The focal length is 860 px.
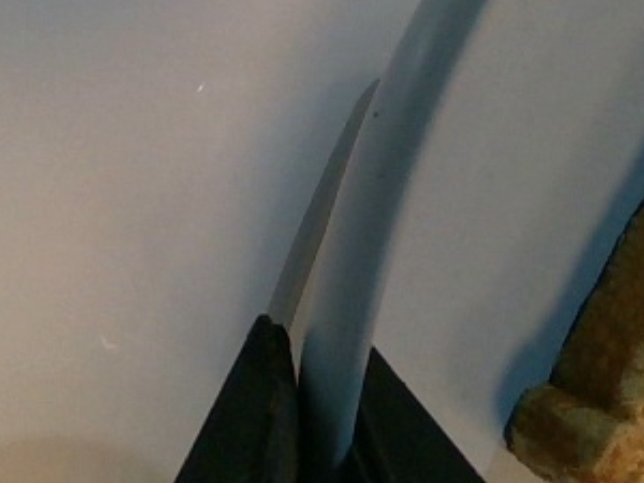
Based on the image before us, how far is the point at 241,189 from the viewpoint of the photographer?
0.45 m

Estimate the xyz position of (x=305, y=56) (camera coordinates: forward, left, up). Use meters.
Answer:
(0.477, 0.009, 0.104)

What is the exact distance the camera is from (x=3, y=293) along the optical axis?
372 millimetres

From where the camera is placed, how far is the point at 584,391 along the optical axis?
0.14m

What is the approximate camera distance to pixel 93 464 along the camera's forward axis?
407mm

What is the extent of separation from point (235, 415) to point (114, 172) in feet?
1.11

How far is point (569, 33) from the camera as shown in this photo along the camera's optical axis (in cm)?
12.9

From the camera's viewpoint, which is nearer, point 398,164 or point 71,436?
point 398,164

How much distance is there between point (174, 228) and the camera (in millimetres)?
428

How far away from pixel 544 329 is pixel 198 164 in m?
0.31

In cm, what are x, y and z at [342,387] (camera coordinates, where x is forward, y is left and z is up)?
(8.5, -0.2, -1.4)

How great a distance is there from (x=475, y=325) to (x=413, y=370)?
0.043ft

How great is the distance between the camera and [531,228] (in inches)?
5.38

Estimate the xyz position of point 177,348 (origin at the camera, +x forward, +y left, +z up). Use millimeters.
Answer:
(433, 73, -54)

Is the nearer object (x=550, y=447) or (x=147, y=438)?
(x=550, y=447)

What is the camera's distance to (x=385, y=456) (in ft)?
0.26

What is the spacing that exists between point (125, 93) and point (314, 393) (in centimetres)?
34.5

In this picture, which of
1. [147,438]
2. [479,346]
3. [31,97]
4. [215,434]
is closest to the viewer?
[215,434]

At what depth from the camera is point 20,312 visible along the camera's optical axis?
378mm

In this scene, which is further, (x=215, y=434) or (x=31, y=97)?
(x=31, y=97)

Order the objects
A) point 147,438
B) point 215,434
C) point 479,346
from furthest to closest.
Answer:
point 147,438 > point 479,346 > point 215,434

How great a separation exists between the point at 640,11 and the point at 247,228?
0.33m
